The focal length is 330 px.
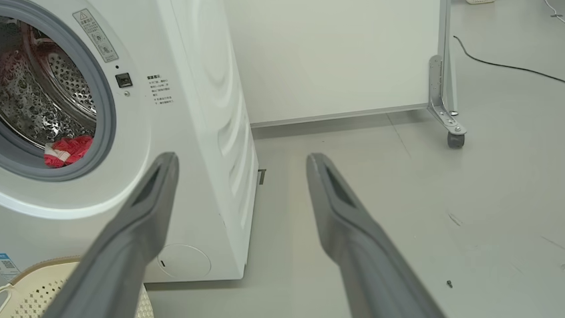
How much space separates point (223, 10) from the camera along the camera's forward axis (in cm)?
80.6

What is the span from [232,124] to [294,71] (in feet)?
1.361

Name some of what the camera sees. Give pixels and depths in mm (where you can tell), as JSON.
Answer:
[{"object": "white panel", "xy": [336, 6], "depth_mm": 976}, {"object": "cable", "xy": [548, 76]}]

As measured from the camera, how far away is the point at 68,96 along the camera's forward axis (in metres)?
0.742

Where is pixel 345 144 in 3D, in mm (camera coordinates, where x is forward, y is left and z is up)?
(1159, -206, 51)

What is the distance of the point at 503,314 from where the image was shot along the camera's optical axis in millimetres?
606

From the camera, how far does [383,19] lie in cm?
99.9

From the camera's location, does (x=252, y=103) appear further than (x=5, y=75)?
Yes

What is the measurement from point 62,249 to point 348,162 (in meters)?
0.811

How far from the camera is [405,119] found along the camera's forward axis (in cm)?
125.4

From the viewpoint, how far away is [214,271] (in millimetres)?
674

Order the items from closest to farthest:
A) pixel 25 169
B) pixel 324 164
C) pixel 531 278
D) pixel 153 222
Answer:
1. pixel 153 222
2. pixel 324 164
3. pixel 25 169
4. pixel 531 278

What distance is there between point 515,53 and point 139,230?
6.425 ft

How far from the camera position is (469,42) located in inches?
73.22

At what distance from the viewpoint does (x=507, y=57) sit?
5.277ft

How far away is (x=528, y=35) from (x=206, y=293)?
2005 millimetres

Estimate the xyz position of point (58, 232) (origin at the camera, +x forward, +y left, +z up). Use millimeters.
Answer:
(611, 454, -151)

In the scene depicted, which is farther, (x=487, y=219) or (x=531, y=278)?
(x=487, y=219)
